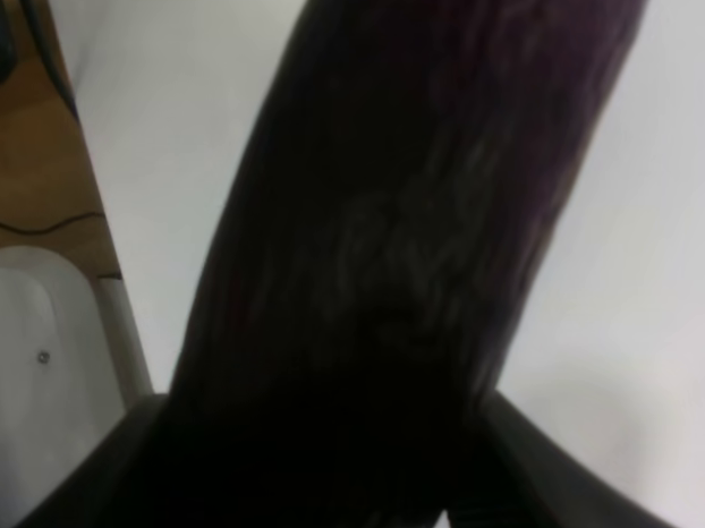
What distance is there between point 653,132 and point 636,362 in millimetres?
119

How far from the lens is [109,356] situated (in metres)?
0.54

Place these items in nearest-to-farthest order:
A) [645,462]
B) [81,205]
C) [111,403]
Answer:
[645,462] → [111,403] → [81,205]

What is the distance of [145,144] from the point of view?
370mm

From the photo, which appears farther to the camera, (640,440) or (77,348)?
(77,348)

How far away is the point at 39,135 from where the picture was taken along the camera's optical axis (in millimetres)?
1185

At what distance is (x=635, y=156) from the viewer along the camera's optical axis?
0.36 m

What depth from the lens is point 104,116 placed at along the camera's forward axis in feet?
1.22

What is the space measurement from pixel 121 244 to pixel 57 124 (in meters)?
0.93

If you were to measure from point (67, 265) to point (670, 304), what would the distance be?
44.2cm

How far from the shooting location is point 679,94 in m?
0.36

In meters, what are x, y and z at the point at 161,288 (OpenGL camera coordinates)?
(-0.098, -0.013, -0.360)

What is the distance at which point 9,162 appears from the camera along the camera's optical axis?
1184mm

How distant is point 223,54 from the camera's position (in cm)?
37.3

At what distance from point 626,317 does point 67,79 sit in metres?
0.32

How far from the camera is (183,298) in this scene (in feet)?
1.18

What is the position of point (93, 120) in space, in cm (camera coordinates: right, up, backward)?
(-13.6, 7.5, -37.2)

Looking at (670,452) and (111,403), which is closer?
(670,452)

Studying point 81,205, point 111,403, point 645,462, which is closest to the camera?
point 645,462

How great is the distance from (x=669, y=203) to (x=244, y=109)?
22.5 centimetres

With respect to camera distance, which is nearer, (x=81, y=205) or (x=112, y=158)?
(x=112, y=158)

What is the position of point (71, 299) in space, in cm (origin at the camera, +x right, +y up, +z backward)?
(-21.8, -2.8, -54.6)
